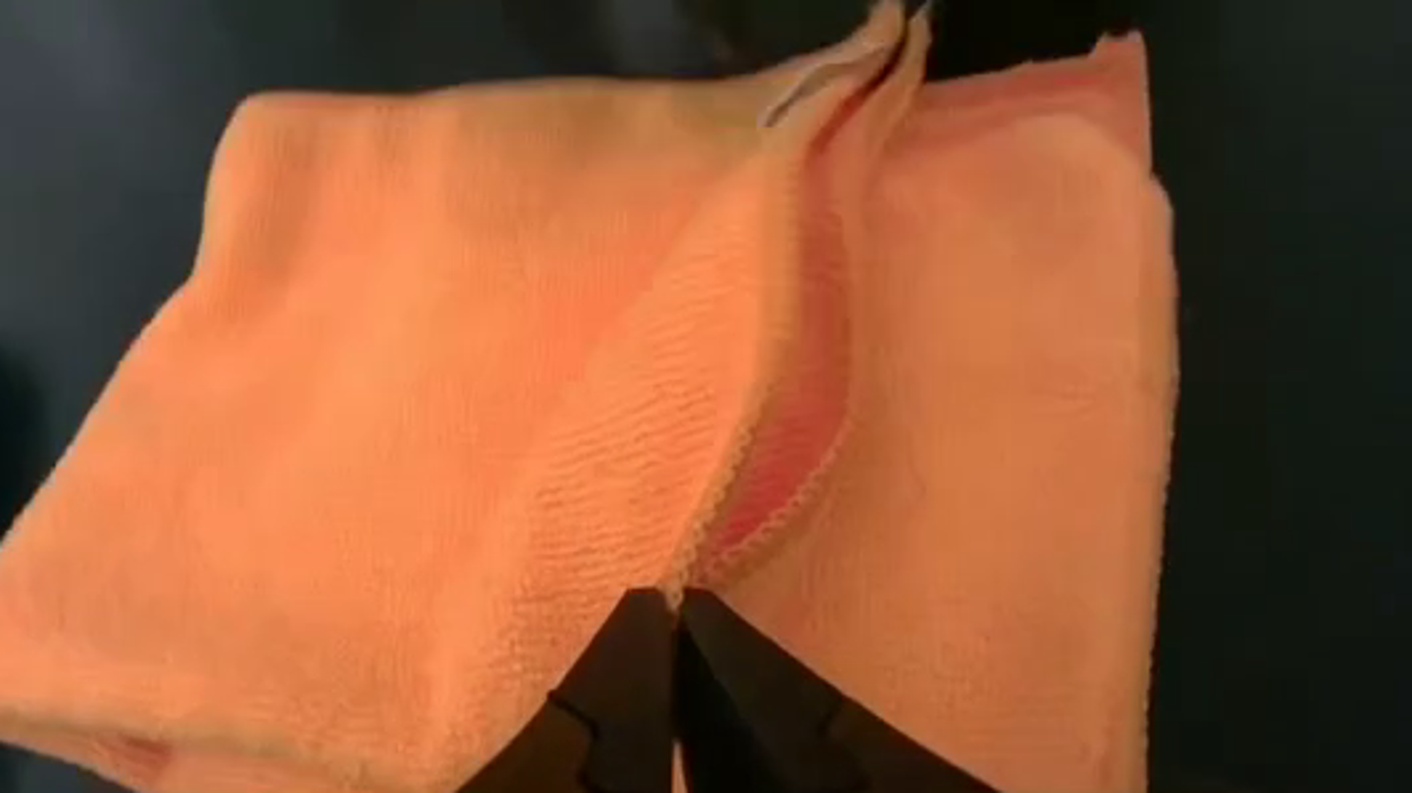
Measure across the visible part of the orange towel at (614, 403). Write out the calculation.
Physical span ≈ 21.1 cm
Opposite edges: (98, 405), (1170, 401)
Apparent span = √((1170 − 98)² + (405 − 401)²) = 1072 px
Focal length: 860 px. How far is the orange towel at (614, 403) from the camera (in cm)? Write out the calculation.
Distance from the camera = focal length × physical span ÷ apparent span = 860 × 21.1 ÷ 1072 = 16.9 cm
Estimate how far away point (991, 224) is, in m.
0.15
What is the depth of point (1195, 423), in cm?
12.9
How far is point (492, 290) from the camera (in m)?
0.18
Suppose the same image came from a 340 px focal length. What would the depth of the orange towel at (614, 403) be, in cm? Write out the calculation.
Distance from the camera = focal length × physical span ÷ apparent span = 340 × 21.1 ÷ 1072 = 6.7 cm
